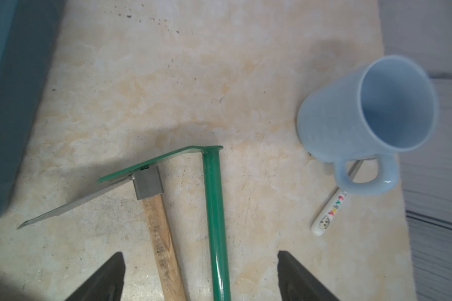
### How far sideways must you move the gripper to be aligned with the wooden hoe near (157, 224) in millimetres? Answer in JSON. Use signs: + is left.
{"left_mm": 51}

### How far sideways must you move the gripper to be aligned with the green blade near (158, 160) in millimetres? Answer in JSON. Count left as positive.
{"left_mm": 53}

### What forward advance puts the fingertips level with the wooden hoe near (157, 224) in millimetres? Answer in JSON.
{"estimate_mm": 78}

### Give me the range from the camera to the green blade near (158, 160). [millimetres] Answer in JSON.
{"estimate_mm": 202}

